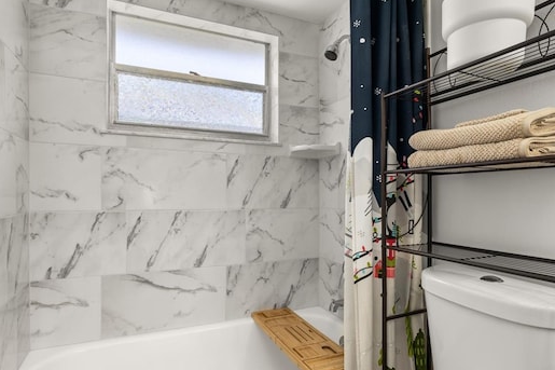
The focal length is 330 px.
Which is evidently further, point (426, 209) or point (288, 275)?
point (288, 275)

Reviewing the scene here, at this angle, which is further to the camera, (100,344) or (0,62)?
(100,344)

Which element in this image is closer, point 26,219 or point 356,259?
point 356,259

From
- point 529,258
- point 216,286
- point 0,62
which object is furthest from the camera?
point 216,286

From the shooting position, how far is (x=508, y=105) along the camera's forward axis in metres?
1.14

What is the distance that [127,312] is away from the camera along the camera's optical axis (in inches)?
66.0

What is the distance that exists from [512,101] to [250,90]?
1.36 meters

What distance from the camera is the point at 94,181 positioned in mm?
1641

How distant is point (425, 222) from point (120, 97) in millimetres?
1611

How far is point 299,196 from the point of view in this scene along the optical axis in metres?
2.05

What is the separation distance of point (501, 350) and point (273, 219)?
1.31m

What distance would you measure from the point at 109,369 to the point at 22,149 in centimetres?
109

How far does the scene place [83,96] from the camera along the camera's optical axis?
165cm

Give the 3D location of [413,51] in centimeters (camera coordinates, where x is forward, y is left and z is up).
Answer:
(140, -56, 55)

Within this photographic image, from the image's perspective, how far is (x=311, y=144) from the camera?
6.88 ft

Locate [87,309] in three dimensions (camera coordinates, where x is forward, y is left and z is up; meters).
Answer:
(1.61, 0.93, -0.61)

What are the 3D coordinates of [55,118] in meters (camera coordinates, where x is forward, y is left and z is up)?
(1.59, 1.04, 0.31)

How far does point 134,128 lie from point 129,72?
0.96 feet

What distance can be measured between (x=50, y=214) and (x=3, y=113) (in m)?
0.52

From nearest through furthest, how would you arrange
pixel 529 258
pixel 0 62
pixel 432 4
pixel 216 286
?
pixel 529 258 < pixel 0 62 < pixel 432 4 < pixel 216 286

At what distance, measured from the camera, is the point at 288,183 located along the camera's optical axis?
6.65 feet

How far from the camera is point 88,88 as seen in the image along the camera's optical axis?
1657 mm

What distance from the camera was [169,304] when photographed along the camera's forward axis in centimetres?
175
